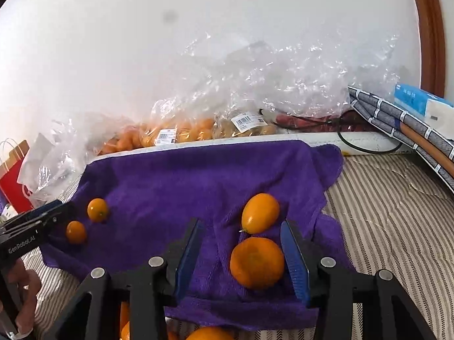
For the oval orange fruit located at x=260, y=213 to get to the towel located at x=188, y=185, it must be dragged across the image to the left.
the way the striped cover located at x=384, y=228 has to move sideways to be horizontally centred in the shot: left.
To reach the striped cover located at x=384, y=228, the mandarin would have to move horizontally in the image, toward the right.
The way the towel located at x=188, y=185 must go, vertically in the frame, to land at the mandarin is down.
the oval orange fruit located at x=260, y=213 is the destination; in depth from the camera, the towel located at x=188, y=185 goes closer
